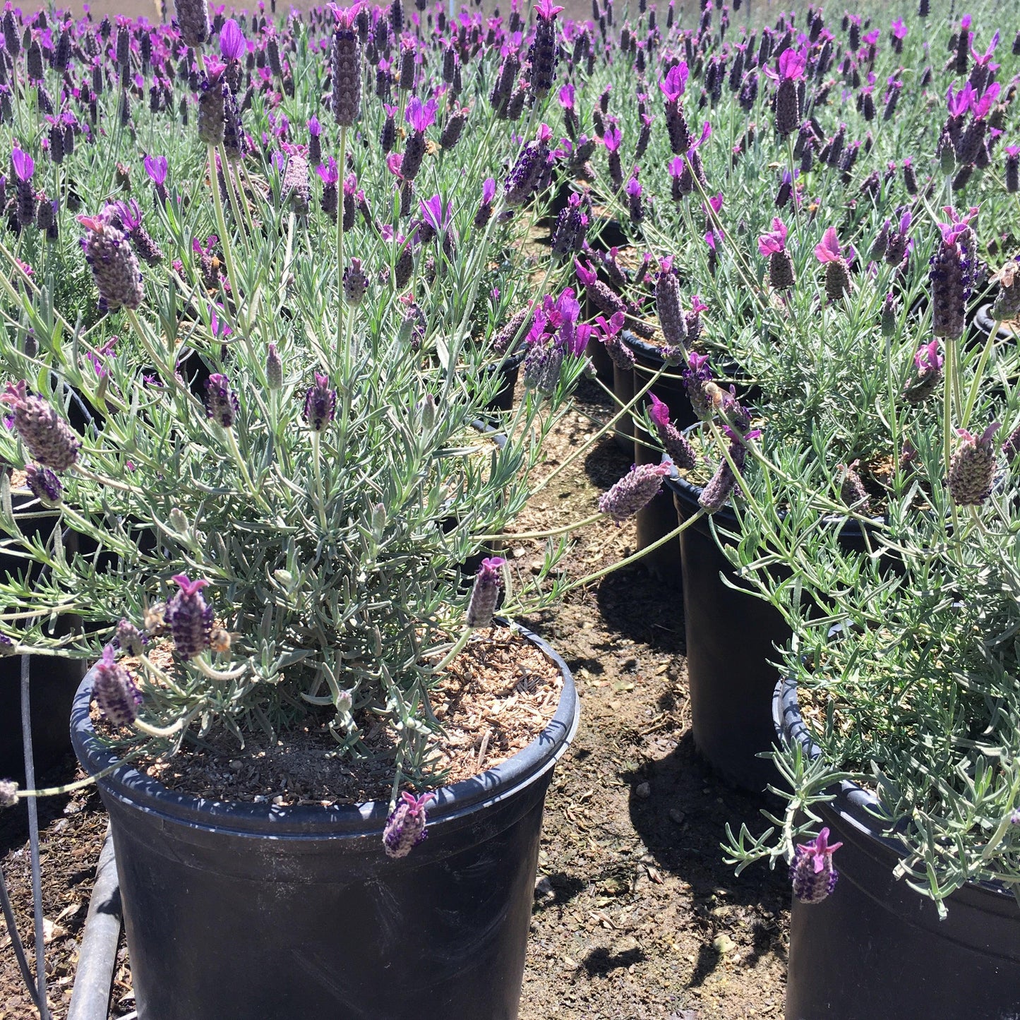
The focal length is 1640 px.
Is the black plastic nursery pot located at (730, 649) farther from the camera than the purple lavender flower located at (953, 274), or is it the other way around?
1. the black plastic nursery pot
2. the purple lavender flower
1.
Measure the purple lavender flower located at (953, 274) for me, longest side.
1. 0.103 m
2. 0.280 m
3. 0.170 m
4. 0.063 m
4.
Measure the purple flower spike located at (189, 617) for me, longest side.
1. 0.025 m
2. 0.061 m
3. 0.039 m
4. 0.016 m
3.
